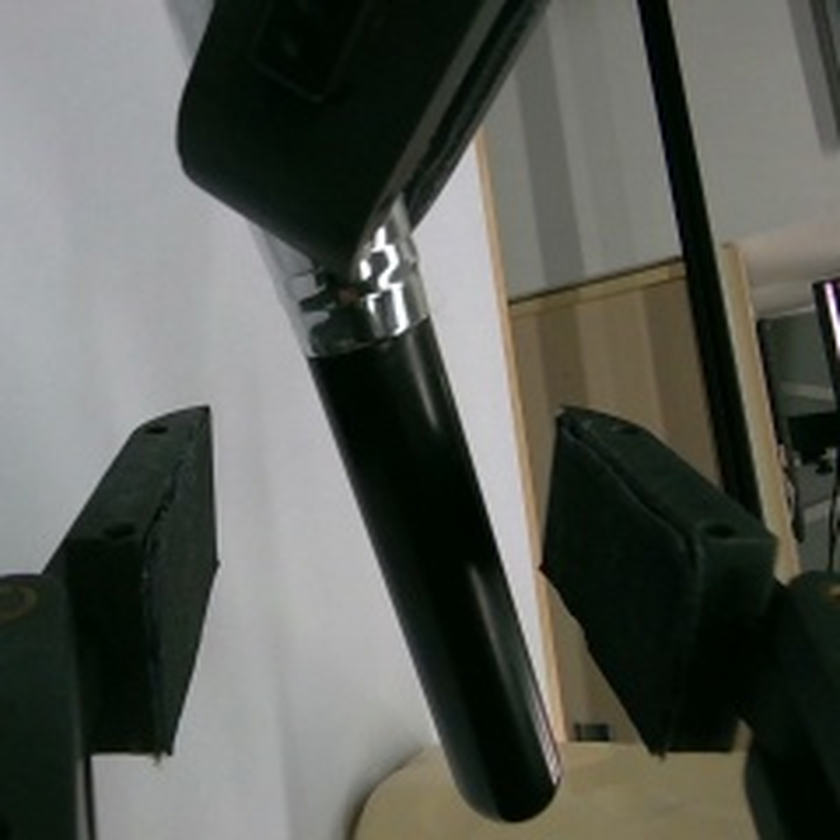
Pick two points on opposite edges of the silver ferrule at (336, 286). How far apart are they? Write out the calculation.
Real size ≈ 1.7 cm
Opposite edges: (283, 300), (419, 266)
Apparent size = √((419 − 283)² + (300 − 266)²) = 140 px
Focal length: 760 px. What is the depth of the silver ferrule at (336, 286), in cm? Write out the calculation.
Distance from the camera = focal length × real size ÷ apparent size = 760 × 1.7 ÷ 140 = 9.2 cm
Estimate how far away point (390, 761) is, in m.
0.253
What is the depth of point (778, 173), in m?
1.227
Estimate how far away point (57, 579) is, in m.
0.067
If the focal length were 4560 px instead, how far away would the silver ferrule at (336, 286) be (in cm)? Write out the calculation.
Distance from the camera = focal length × real size ÷ apparent size = 4560 × 1.7 ÷ 140 = 55.4 cm
